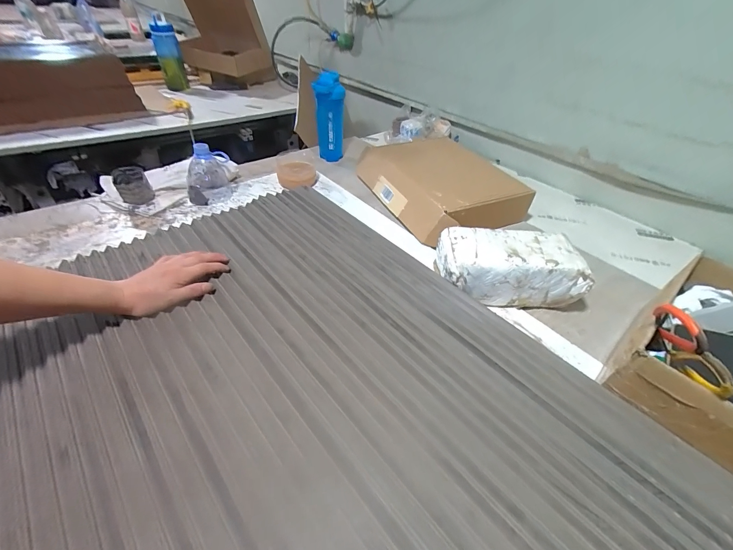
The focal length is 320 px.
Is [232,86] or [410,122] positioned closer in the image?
[410,122]

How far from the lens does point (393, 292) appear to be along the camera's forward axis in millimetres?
523

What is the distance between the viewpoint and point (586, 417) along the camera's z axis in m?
0.39

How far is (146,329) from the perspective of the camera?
0.46 metres

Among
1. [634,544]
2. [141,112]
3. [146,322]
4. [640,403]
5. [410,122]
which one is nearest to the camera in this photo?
[634,544]

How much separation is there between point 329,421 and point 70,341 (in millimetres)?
358

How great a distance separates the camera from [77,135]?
1.32 m

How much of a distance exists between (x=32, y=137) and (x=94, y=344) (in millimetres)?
1339

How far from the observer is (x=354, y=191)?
0.92 meters

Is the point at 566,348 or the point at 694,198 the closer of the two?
the point at 566,348

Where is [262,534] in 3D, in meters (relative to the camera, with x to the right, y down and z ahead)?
(-0.093, 0.234, 0.292)

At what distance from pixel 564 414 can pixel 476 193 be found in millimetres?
617

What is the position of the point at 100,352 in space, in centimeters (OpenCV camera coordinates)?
(-34.7, 10.1, 42.3)

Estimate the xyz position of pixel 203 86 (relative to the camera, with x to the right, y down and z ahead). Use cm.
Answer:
(-103.8, -120.0, 206.1)

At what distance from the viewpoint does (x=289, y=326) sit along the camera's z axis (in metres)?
0.47

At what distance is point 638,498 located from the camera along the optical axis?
327mm

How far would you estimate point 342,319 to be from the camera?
0.48 meters

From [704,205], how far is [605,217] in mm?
189

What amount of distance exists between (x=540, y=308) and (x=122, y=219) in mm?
914

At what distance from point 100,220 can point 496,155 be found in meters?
1.17

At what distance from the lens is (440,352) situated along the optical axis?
1.462ft

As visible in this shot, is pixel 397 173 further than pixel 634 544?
Yes

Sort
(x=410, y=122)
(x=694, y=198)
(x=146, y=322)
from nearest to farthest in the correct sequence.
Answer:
(x=146, y=322)
(x=694, y=198)
(x=410, y=122)
